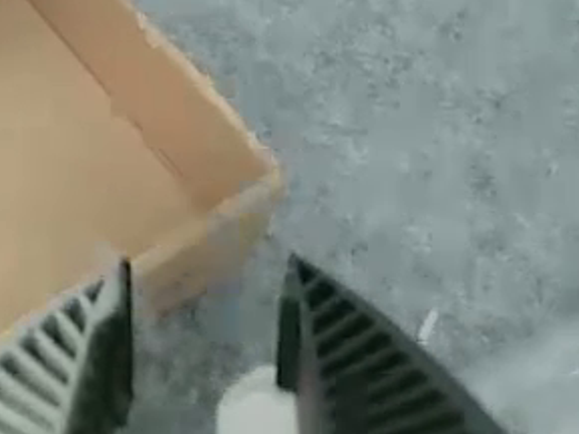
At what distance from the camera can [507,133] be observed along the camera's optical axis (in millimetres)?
443

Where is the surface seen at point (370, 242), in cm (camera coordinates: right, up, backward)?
(3.5, -1.1, -39.7)

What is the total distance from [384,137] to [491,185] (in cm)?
5.4

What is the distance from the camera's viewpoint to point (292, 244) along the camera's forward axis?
38.8cm

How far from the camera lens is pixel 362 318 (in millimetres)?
118

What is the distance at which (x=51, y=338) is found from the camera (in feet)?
0.367

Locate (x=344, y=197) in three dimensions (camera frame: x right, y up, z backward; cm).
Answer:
(2.4, 0.9, -40.3)

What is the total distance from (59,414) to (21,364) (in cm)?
1.1

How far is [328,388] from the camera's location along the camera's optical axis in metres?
0.106

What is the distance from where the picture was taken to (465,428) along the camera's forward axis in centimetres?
9.7

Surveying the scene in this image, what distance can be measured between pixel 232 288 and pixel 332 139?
90 mm

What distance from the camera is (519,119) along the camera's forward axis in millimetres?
450

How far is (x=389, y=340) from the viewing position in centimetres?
11.4

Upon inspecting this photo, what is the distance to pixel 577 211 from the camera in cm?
43.3

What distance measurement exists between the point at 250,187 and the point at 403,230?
89 mm

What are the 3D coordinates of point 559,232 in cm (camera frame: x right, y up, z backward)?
(12.3, -0.6, -42.5)

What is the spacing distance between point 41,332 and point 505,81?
1.265 feet

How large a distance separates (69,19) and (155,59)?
0.191ft
